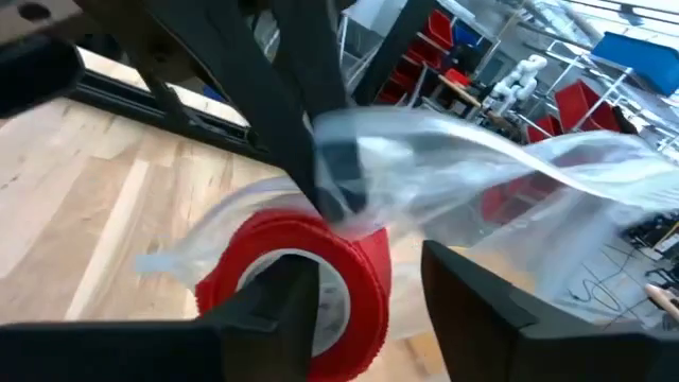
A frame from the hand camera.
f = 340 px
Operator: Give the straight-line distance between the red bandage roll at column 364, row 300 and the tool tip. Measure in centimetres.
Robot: I estimate 2.5 centimetres.
